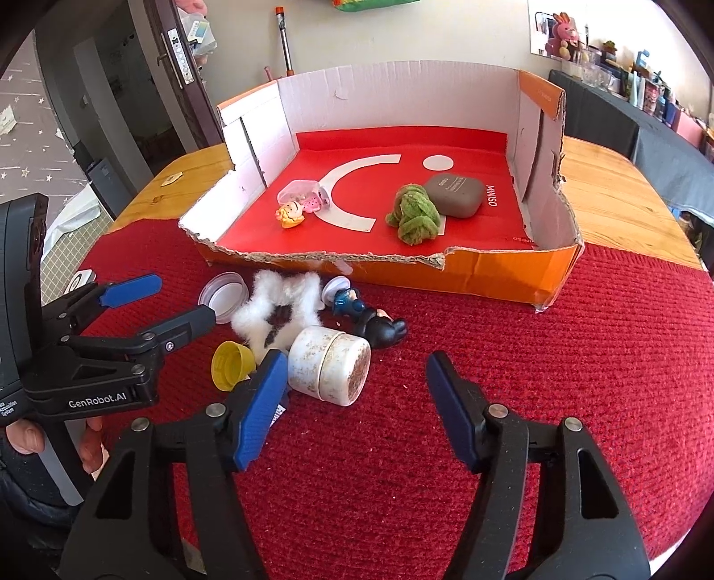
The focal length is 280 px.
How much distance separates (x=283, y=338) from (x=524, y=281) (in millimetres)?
136

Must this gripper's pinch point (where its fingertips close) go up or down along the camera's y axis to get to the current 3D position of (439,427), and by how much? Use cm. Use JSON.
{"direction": "down", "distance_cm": 3.4}

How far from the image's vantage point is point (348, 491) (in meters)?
0.106

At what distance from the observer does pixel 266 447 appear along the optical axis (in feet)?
0.410

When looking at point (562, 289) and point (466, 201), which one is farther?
point (466, 201)

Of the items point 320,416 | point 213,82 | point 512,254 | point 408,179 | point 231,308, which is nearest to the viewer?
point 512,254

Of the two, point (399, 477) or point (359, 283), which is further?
point (359, 283)

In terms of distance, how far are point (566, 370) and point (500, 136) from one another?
0.243 metres

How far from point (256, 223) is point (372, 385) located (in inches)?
7.07

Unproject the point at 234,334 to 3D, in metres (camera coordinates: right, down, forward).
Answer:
(-0.083, 0.034, 0.175)

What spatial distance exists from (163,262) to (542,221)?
1.161 ft

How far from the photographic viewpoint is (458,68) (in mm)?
199

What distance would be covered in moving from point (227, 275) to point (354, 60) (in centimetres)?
121.6

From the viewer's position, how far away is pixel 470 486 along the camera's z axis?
9.6 centimetres

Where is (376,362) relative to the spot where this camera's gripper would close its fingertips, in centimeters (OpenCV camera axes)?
(1.1, 0.6, 1.8)

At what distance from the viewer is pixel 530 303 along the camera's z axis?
0.482ft

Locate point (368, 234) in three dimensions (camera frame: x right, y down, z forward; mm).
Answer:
(10, -38, 204)

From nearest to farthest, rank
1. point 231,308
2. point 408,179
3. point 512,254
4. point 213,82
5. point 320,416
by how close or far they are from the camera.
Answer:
1. point 512,254
2. point 320,416
3. point 231,308
4. point 408,179
5. point 213,82

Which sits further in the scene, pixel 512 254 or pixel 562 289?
pixel 562 289

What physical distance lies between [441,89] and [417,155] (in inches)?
3.25

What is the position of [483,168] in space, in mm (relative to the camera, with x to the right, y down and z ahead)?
(131, -119, 243)

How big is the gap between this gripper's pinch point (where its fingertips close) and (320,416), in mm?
39

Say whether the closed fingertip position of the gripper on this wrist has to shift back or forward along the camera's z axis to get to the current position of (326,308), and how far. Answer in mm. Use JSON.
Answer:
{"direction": "forward", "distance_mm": 41}

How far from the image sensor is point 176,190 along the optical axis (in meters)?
0.384

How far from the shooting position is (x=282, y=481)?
0.367 ft

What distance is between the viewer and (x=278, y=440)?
0.127 m

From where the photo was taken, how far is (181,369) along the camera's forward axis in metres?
0.163
